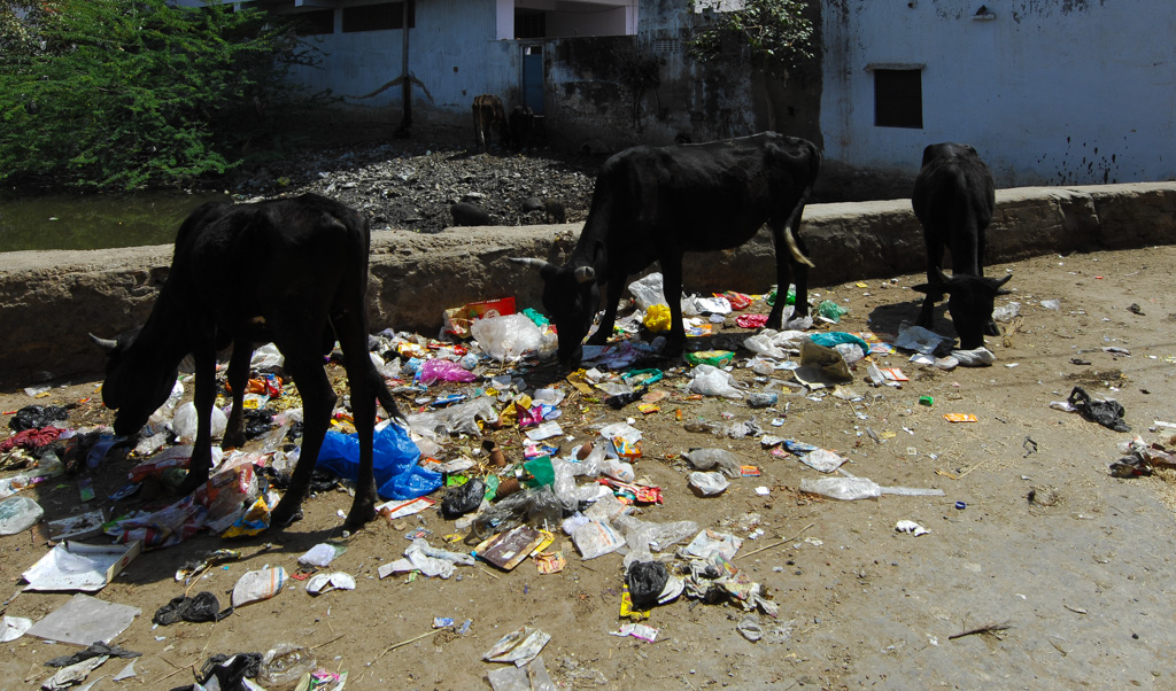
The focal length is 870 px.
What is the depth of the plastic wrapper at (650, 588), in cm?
336.5
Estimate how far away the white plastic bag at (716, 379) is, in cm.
562.1
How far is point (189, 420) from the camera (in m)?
5.000
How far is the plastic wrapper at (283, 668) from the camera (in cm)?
303.9
